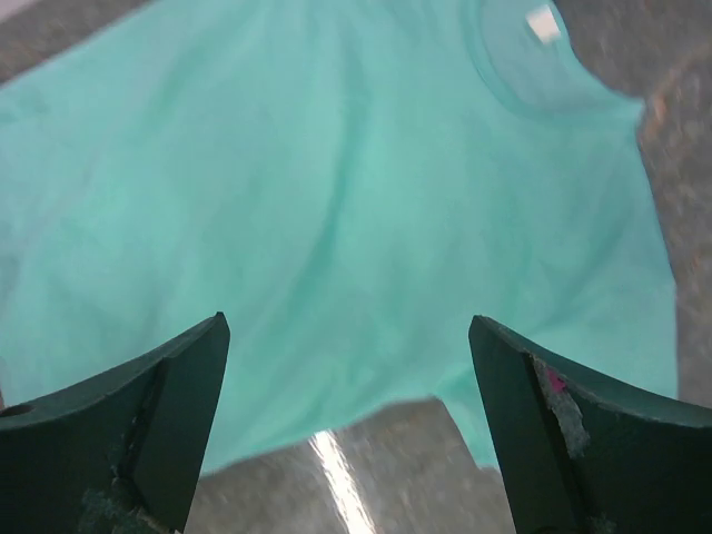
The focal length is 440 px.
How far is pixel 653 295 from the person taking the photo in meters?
0.302

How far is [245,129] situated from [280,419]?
0.810 ft

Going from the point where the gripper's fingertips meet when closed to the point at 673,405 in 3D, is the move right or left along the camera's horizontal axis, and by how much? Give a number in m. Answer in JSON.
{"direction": "right", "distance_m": 0.059}

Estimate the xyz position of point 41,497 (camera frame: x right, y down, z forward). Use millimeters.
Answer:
(-45, 33, 62)

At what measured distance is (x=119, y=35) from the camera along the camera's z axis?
1.399 ft

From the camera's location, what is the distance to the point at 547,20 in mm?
348

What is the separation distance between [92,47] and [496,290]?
45.0 centimetres

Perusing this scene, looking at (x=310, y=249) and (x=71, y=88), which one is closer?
(x=310, y=249)

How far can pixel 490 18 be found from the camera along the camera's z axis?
0.359 meters

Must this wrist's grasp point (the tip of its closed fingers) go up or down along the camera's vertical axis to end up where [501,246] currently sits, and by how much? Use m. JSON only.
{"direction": "up", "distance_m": 0.037}

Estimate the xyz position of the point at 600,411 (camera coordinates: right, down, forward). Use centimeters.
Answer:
(4.2, 2.5, 7.4)

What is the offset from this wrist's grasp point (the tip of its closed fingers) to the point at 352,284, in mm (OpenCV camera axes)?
(0, -8, 191)

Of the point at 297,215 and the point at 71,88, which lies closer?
the point at 297,215

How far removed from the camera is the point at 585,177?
32.4cm

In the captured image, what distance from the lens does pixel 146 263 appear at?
37.7 cm

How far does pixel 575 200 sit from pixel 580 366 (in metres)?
0.259

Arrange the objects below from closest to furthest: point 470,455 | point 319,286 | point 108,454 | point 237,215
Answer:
point 108,454
point 470,455
point 319,286
point 237,215

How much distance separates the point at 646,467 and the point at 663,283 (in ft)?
0.979

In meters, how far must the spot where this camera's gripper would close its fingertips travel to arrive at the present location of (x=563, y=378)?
0.074

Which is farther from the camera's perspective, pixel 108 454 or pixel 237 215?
pixel 237 215

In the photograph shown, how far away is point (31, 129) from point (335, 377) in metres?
0.388

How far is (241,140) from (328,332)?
0.608 feet

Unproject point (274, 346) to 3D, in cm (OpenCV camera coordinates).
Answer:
(-6.2, 6.1, 34.1)

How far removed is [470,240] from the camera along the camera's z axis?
331 mm

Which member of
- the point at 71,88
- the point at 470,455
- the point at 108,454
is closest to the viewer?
the point at 108,454

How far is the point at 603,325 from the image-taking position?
30.5 cm

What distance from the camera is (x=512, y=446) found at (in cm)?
11.4
